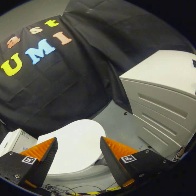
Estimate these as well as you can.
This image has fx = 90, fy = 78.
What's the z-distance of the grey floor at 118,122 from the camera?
877 mm
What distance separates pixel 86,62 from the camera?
1067 mm
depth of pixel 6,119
652 mm
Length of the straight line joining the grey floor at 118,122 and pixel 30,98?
1061 mm
